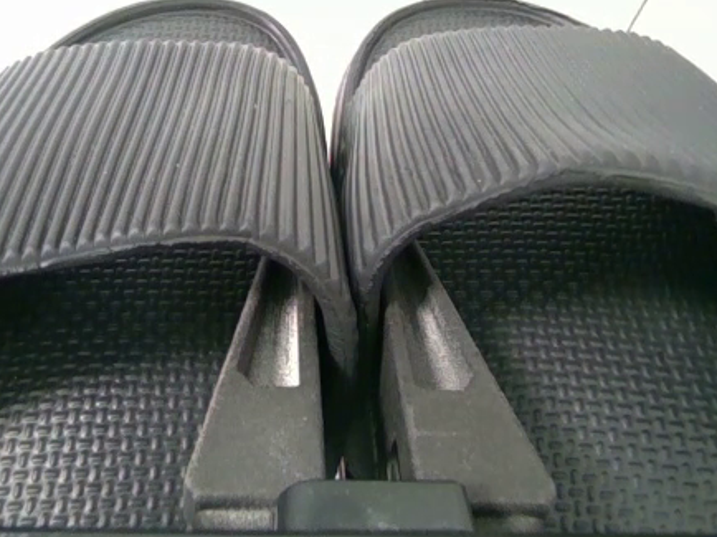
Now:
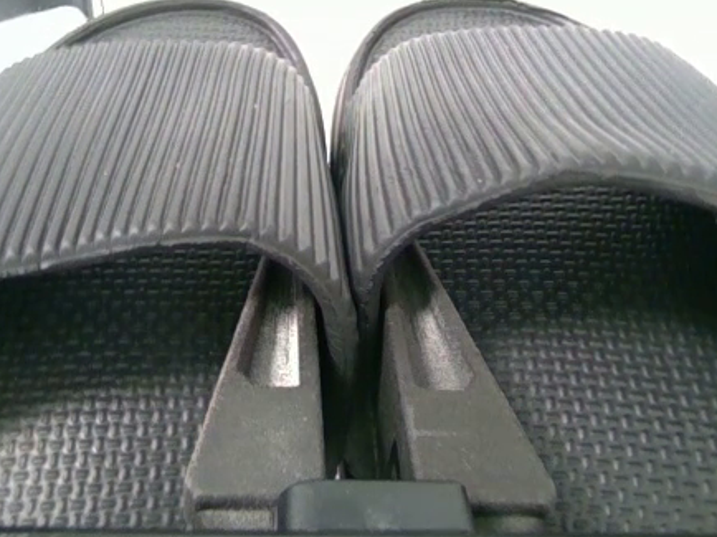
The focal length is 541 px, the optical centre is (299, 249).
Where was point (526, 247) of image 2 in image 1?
moved
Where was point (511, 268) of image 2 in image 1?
moved
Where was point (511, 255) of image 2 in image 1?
moved
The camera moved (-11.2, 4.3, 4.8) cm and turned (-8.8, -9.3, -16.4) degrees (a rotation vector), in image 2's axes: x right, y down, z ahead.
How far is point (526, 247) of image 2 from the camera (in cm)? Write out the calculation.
Same point in image 1: it moved, so can't triangulate
Depth by eye ≈ 11.1 cm
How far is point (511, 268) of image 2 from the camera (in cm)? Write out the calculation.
Same point in image 1: it moved, so can't triangulate
Depth by eye ≈ 11.0 cm
